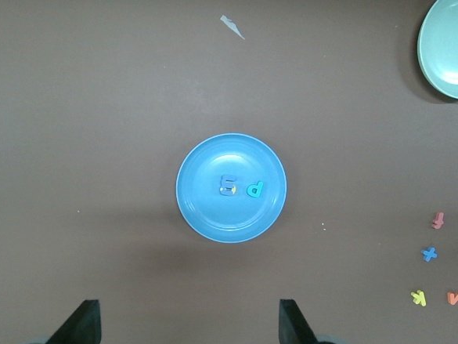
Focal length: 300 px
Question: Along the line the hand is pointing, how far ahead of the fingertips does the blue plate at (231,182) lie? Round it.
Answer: Close to 40 centimetres.

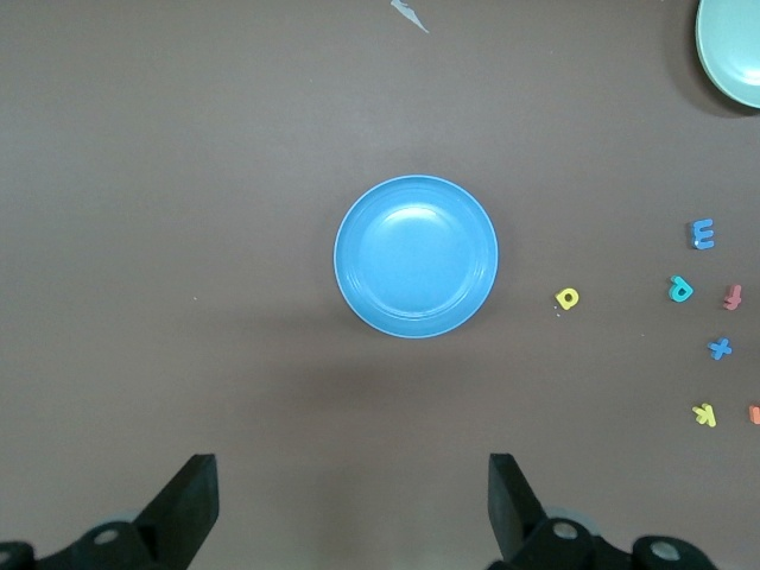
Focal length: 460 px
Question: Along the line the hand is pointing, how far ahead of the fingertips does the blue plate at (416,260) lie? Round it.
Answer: Close to 41 centimetres.

